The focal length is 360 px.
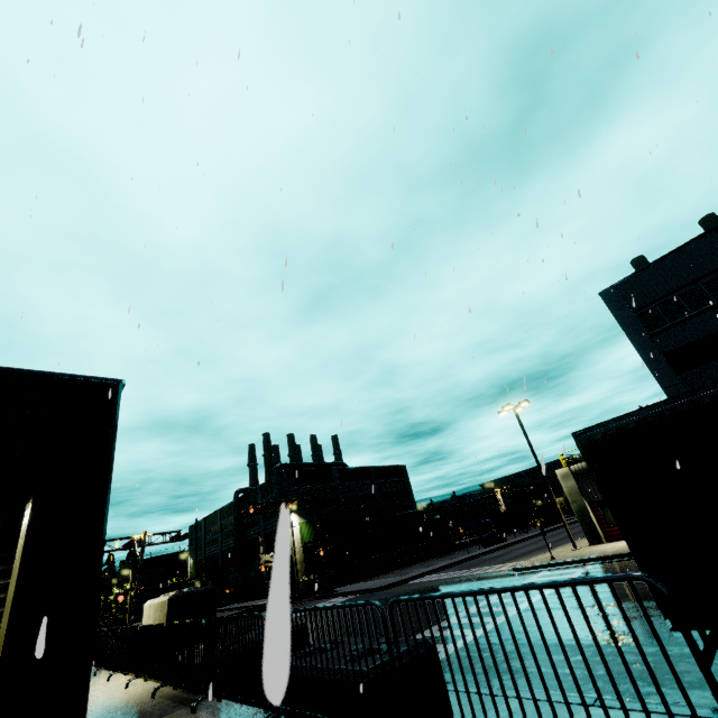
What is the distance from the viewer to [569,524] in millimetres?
53750

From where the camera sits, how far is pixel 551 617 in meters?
1.99

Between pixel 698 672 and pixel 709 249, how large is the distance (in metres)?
24.3

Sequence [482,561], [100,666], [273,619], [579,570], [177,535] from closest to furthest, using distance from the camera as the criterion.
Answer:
[273,619] → [100,666] → [579,570] → [482,561] → [177,535]

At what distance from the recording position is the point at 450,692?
23.4 ft

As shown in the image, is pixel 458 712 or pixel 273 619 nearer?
pixel 273 619

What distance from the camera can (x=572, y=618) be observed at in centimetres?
1073

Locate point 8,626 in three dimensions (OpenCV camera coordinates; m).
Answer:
(-4.38, 3.34, 4.48)

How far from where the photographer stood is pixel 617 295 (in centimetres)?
2430

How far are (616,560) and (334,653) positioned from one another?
19.8 metres

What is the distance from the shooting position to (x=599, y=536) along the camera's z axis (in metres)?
22.9

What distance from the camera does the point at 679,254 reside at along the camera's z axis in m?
22.3

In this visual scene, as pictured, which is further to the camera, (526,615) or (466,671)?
(526,615)

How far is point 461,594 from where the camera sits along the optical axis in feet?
7.84

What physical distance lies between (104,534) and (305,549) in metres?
43.6

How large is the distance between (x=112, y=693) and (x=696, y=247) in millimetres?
32154

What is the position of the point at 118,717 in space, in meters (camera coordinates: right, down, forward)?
(-3.60, 5.37, 5.38)

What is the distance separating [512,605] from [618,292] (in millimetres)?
21126

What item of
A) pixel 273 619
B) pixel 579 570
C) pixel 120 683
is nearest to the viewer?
pixel 273 619

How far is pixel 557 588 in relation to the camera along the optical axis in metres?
1.99

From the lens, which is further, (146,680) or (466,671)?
(466,671)

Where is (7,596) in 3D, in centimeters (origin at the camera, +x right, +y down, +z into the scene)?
(-464, 313, 473)

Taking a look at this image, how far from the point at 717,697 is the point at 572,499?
27544 millimetres
